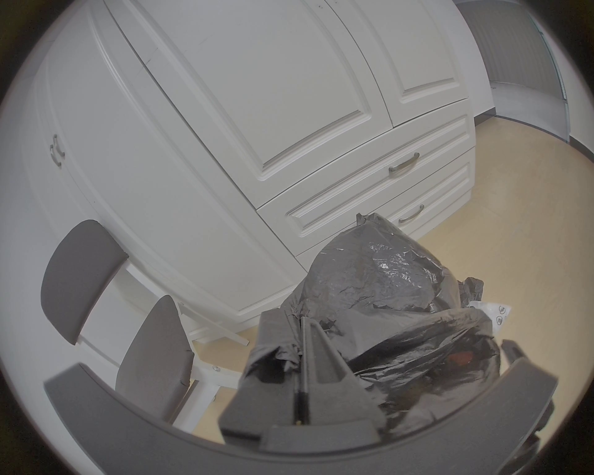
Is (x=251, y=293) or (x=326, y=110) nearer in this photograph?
(x=326, y=110)

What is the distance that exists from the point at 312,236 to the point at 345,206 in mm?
122

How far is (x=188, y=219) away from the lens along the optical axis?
0.35m

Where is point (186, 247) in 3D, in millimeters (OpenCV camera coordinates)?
(-308, 27, 393)

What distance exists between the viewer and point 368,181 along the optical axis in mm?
378

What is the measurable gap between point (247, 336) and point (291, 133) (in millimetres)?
804

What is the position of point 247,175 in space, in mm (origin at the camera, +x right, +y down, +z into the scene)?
(-109, -135, 328)

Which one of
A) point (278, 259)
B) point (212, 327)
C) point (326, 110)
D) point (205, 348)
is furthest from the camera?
point (205, 348)

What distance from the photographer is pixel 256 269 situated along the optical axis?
47.8 centimetres

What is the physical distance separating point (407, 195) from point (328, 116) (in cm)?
32.9

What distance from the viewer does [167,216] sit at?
1.102 feet

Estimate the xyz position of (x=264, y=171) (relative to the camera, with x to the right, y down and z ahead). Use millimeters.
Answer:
(-71, -144, 330)

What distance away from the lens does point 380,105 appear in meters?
0.28

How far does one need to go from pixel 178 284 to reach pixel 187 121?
48.8 cm

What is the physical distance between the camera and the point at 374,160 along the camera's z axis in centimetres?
35.0

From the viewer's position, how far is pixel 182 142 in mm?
258

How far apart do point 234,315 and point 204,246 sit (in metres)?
0.36

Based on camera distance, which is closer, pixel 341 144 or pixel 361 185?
pixel 341 144

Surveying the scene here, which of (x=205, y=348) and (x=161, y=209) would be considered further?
(x=205, y=348)

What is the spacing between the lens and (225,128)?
0.871ft

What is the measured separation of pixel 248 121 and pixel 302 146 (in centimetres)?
12.3

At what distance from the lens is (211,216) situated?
1.189 ft

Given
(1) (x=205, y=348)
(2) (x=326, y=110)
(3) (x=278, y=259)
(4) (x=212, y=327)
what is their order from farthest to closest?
1. (1) (x=205, y=348)
2. (4) (x=212, y=327)
3. (3) (x=278, y=259)
4. (2) (x=326, y=110)
